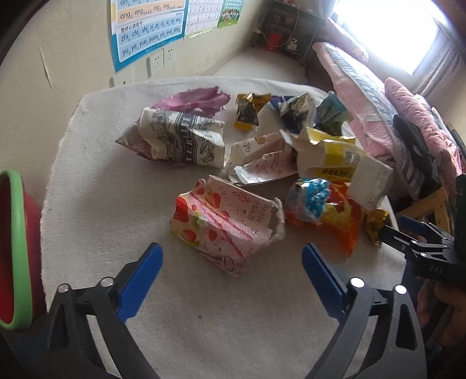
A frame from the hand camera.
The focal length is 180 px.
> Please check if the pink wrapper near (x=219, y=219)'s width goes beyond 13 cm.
no
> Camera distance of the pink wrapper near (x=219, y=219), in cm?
13.9
